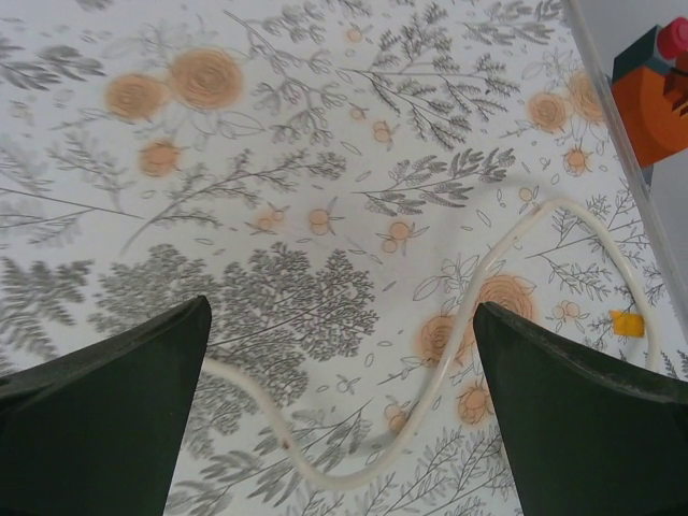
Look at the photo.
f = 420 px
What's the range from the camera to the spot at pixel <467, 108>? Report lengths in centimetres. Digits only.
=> 27.4
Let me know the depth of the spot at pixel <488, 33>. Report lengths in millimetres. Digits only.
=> 289
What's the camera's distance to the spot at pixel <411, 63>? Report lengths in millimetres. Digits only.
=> 272
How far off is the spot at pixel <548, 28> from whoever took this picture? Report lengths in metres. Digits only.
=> 0.300
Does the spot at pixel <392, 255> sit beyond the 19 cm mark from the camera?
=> Yes.
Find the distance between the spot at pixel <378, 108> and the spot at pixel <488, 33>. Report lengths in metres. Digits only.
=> 0.103
